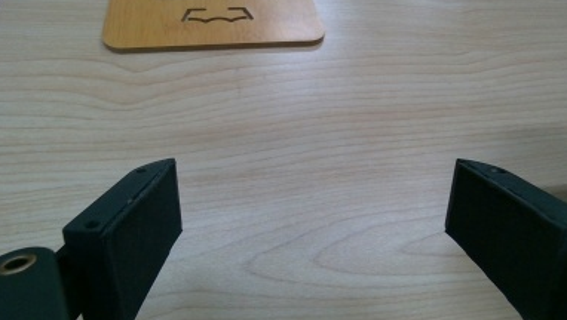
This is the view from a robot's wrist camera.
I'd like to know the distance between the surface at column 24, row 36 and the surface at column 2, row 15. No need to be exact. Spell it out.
Three centimetres
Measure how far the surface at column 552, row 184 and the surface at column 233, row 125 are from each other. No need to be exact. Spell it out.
Seventeen centimetres
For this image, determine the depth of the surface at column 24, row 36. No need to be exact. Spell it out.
Nineteen centimetres
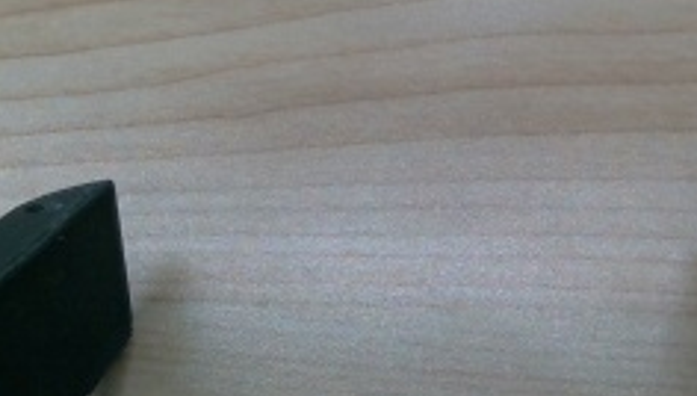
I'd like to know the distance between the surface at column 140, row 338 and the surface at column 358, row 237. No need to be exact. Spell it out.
Four centimetres
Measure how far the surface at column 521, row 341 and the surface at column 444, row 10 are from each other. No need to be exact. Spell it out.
Eight centimetres
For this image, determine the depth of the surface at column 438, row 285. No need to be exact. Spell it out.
Twelve centimetres
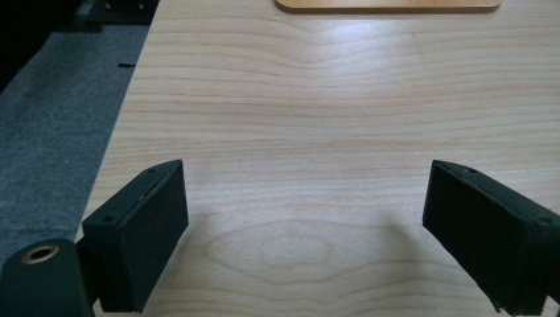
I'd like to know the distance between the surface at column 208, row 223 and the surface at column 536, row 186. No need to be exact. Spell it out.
Thirteen centimetres
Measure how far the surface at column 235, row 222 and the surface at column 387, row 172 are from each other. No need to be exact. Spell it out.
Six centimetres
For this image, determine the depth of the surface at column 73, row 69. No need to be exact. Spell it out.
One hundred six centimetres
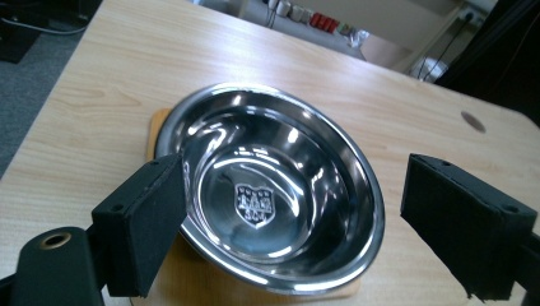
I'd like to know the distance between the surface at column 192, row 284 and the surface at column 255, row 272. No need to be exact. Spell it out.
Five centimetres
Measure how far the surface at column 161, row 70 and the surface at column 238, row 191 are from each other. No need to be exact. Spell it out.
Fourteen centimetres
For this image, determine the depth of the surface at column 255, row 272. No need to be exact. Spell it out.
Eleven centimetres
